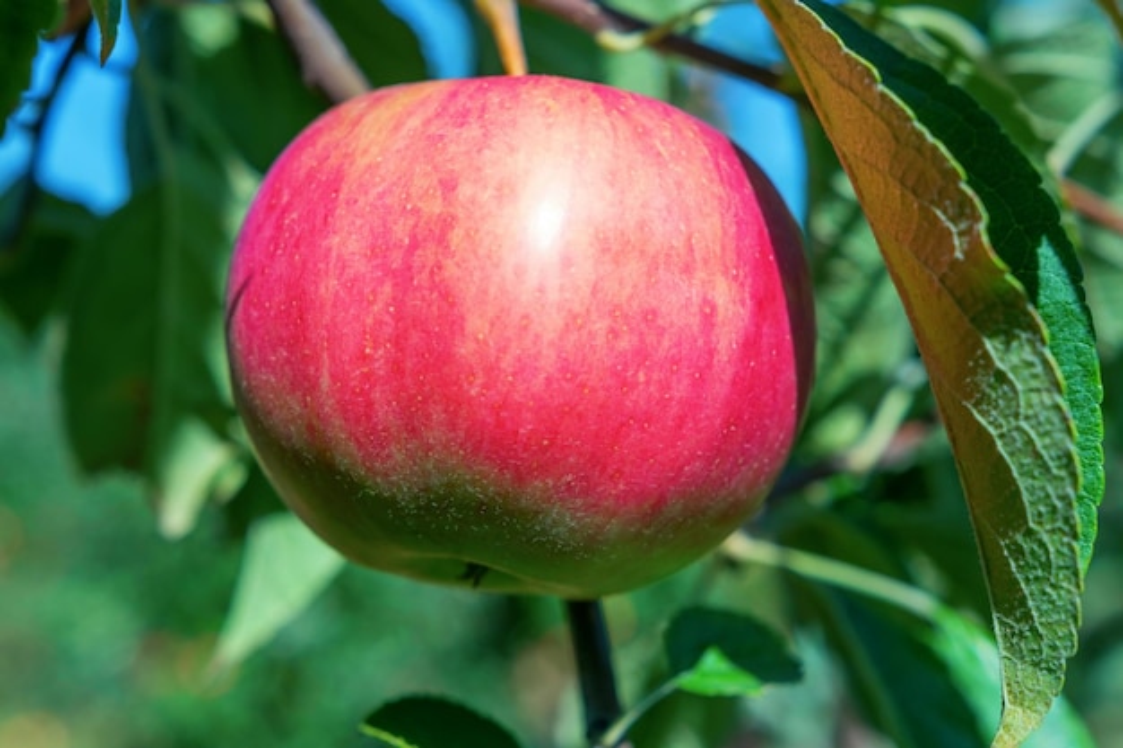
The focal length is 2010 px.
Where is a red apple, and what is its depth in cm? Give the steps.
Location: (519, 334)
Endpoints: (234, 296), (809, 372)
Size in the image = √((809 − 234)² + (372 − 296)²) = 580 px
True size ≈ 7.9 cm
Depth = focal length × true size / size in the image = 2010 × 7.9 / 580 = 27.4 cm
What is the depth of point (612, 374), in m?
0.270
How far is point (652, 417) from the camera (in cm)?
27.2
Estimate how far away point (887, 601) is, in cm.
38.4
